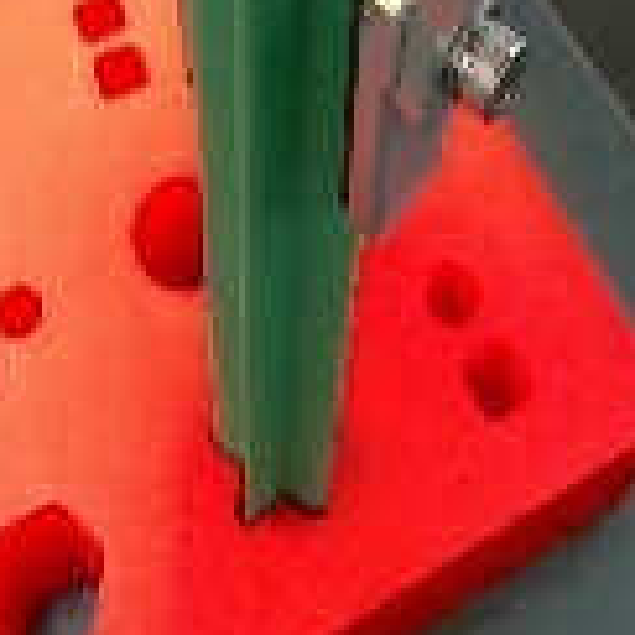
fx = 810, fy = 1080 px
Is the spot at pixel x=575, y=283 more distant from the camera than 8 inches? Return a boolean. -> True
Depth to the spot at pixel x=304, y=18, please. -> Roughly 4.9 inches.
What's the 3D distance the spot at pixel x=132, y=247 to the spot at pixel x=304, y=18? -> Roughly 5.9 inches.
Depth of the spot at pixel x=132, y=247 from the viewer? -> Roughly 10.4 inches.
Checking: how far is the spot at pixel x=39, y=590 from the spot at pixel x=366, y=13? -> Roughly 7.8 inches.
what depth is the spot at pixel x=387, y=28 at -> Roughly 4.2 inches.
